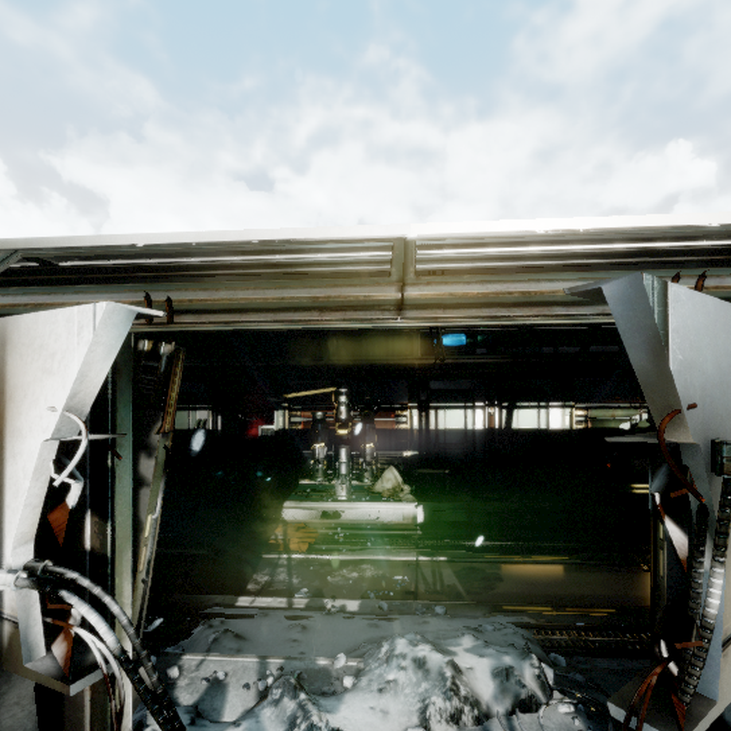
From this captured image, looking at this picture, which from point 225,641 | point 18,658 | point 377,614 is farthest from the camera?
point 377,614

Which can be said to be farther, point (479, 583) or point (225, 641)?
point (479, 583)

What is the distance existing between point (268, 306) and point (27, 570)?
6.68ft

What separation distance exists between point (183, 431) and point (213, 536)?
4069 mm

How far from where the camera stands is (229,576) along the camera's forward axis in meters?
6.46

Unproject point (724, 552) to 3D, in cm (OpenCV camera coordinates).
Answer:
(151, 78, 168)

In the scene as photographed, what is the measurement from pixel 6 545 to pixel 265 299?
6.72 feet

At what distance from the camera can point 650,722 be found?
5.44 feet

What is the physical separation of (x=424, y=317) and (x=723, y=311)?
5.19 feet

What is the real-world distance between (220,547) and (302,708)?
208 inches

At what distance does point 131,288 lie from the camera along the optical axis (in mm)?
3509

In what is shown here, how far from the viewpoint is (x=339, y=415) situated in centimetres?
948

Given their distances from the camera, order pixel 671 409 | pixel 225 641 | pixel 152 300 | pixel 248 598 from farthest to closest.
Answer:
pixel 248 598 > pixel 225 641 > pixel 152 300 > pixel 671 409

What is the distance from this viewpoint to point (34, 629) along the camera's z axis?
92.1 inches

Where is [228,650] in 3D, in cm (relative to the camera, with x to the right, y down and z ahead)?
(-139, 291, 434)

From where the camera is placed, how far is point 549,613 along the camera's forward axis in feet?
16.3

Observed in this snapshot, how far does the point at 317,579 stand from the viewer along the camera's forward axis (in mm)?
6262

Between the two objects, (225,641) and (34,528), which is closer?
(34,528)

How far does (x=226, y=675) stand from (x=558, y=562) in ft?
17.4

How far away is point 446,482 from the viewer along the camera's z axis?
374 inches

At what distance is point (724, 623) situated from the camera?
71.9 inches

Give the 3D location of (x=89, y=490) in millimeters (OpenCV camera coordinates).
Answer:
(-1768, 811, 2852)
